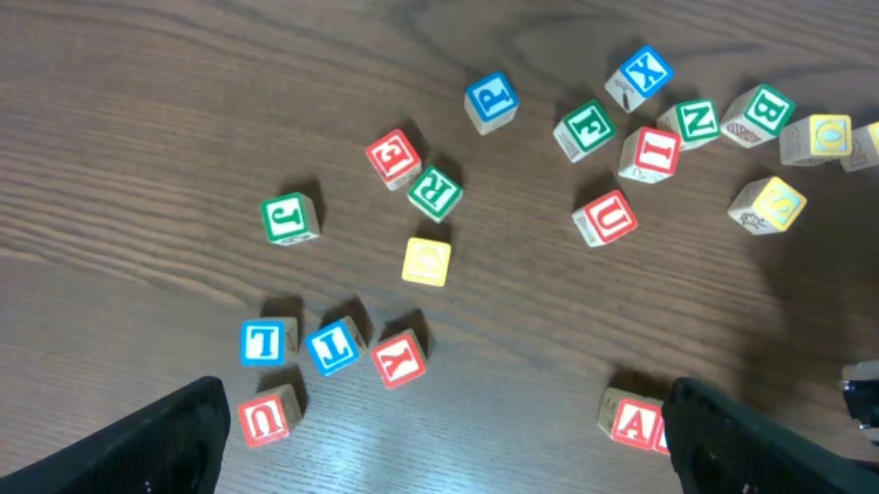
Tell me whether the blue block at [264, 342] is left or right of the end effector.
Options: right | left
left

how far sideways is the yellow block at [426, 265] from the tool tip
Left 1.1 cm

Estimate the distance between the camera and the blue block at [264, 342].
Options: 30.9 cm | 50.9 cm
30.9 cm

